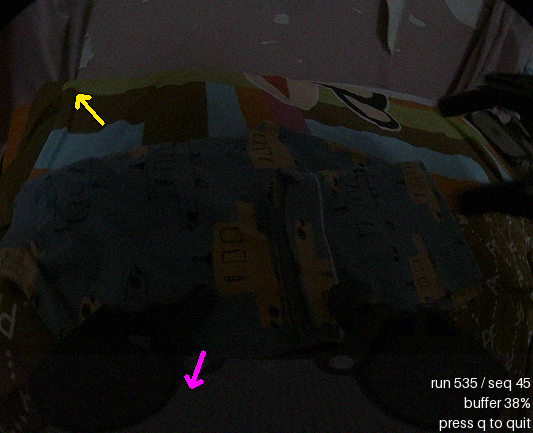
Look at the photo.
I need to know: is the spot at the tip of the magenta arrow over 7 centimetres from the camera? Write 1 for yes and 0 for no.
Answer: 0
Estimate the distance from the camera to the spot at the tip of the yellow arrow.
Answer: Estimated at 20.9 centimetres.
